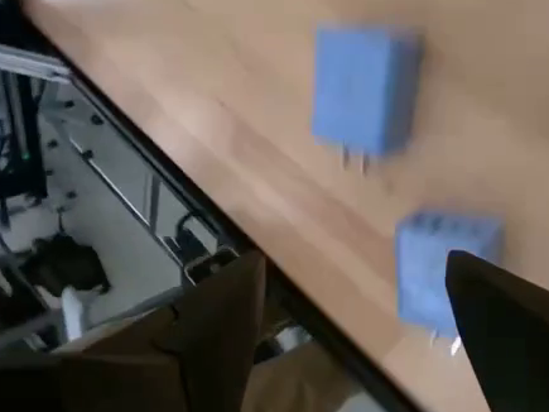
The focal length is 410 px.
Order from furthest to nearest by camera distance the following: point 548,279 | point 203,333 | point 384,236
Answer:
1. point 384,236
2. point 548,279
3. point 203,333

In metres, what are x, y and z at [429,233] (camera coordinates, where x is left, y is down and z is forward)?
(-0.077, 0.013, 0.195)

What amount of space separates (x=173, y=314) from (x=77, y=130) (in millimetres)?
3099

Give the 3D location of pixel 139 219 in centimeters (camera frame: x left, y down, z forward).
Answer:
(82.0, 8.0, 263.8)

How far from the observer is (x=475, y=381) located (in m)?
0.222

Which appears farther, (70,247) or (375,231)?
(70,247)

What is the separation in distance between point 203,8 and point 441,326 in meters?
0.252

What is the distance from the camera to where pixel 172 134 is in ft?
1.212

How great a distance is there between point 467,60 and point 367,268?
5.31 inches

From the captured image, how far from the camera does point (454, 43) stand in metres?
0.172

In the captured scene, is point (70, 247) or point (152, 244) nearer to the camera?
point (152, 244)

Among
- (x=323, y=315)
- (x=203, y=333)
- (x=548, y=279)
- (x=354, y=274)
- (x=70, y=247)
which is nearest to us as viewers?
(x=203, y=333)

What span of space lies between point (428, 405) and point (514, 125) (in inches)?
7.27

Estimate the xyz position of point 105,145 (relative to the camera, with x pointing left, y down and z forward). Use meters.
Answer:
(1.018, -0.367, 2.621)

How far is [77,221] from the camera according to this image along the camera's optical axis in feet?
11.530

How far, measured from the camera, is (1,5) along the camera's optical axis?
0.507m

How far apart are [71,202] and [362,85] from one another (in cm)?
366.4

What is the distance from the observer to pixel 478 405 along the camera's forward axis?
0.738ft

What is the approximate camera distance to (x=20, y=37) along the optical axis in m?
0.523

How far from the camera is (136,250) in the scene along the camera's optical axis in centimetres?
281.7

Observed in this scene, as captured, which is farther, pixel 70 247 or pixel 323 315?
pixel 70 247

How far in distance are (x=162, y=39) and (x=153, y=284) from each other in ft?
8.720

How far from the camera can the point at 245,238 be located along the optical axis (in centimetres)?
33.9
